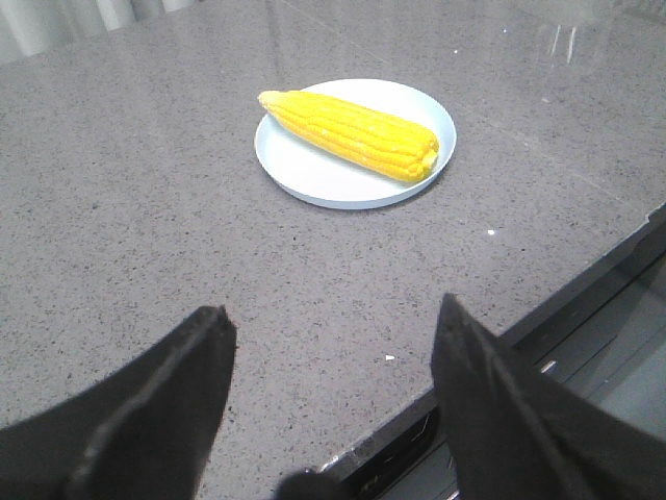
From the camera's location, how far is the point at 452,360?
109mm

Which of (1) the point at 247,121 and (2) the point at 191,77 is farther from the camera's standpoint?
(2) the point at 191,77

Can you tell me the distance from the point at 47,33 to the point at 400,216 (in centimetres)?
54.2

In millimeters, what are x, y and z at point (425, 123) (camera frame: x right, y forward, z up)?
(88, 495, 100)

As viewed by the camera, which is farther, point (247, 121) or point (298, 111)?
point (247, 121)

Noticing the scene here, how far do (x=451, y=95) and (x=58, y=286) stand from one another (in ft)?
1.333

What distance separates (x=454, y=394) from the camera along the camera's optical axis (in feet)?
0.347

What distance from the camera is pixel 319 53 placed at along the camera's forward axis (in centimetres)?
61.6

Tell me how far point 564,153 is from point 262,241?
28.1 centimetres

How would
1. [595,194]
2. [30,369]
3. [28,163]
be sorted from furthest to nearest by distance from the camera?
[28,163] > [595,194] > [30,369]

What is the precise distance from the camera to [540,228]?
1.317 ft

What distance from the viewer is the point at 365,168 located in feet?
1.503

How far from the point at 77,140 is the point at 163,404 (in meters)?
0.506

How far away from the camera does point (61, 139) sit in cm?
52.1

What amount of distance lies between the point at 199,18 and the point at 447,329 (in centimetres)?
69.6

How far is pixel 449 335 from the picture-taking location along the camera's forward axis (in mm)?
111

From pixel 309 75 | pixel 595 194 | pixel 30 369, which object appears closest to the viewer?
pixel 30 369

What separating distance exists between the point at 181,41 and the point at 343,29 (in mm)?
208

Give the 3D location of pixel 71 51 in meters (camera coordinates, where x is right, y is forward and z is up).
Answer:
(-0.334, 0.654, 0.222)

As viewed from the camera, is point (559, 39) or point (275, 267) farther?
point (559, 39)

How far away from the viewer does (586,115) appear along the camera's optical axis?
0.499 m

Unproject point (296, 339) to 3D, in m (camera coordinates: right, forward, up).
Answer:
(-0.026, 0.346, -0.076)

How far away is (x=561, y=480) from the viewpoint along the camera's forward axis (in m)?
0.069
